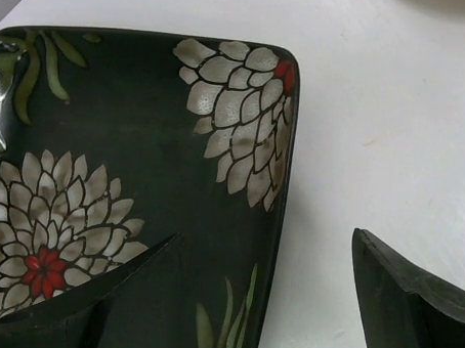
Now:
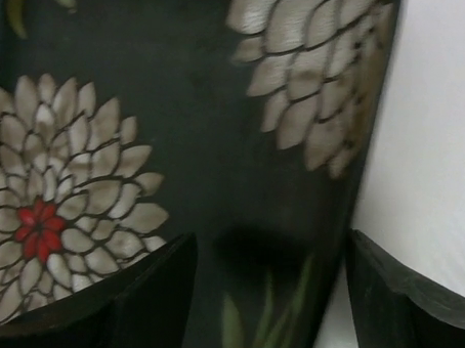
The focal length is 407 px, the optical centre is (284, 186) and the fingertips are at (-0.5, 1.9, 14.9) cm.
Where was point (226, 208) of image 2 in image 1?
[192, 239]
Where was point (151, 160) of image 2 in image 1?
[133, 209]
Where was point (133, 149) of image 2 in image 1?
[119, 202]
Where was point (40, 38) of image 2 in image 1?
[41, 124]
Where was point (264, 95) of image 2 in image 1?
[216, 157]
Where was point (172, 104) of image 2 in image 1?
[147, 167]
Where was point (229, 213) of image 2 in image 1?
[196, 242]
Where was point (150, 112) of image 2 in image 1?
[131, 174]
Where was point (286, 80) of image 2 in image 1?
[230, 145]
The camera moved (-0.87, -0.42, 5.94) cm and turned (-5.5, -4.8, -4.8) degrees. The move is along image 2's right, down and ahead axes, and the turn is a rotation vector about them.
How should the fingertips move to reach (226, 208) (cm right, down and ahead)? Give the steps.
Same point in image 1: (192, 239)
Lens distortion: small
With the camera's turn undone = (192, 239) rotated by (5.5, 4.8, 4.8) degrees = (225, 193)
Shift in y = 193 − 208 = -15 px
Pixels from centre = 193 − 186 = 7 px
Depth = (focal length × move down − pixels from centre × move ahead) / shift = (407 × (-0.42) − 7 × 5.94) / (-15) = (-170.94 − 41.58) / (-15) = -212.52 / (-15) = 14.2 cm
Right of the camera = (x − centre x) × depth / focal length = (226 − 284) × 14.2 / 407 = -2.0 cm
Down from the camera = (y − centre y) × depth / focal length = (208 − 186) × 14.2 / 407 = 0.8 cm
Offset = (right, down, depth) − fingertips = (-2.0, 0.8, 14.2) − (-0.5, 1.9, 14.9) = (-1.5, -1.1, -0.7) cm
Would the fingertips close on that exact spot? maybe
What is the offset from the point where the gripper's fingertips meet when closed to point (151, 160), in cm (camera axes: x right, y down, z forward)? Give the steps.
Same point in image 1: (133, 209)
Lens distortion: small
With the camera's turn undone = (133, 209) rotated by (5.5, 4.8, 4.8) degrees = (171, 159)
Shift in x = 171 − 151 = 20 px
Pixels from centre = 171 − 284 = -113 px
Depth = (focal length × move right − pixels from centre × move ahead) / shift = (407 × (-0.87) − (-113) × 5.94) / 20 = (-354.09 − (-671.22)) / 20 = 317.13 / 20 = 15.9 cm
Right of the camera = (x − centre x) × depth / focal length = (151 − 284) × 15.9 / 407 = -5.2 cm
Down from the camera = (y − centre y) × depth / focal length = (160 − 186) × 15.9 / 407 = -1.0 cm
Offset = (right, down, depth) − fingertips = (-5.2, -1.0, 15.9) − (-0.5, 1.9, 14.9) = (-4.7, -2.9, 1.0) cm
Would the fingertips close on that exact spot? no
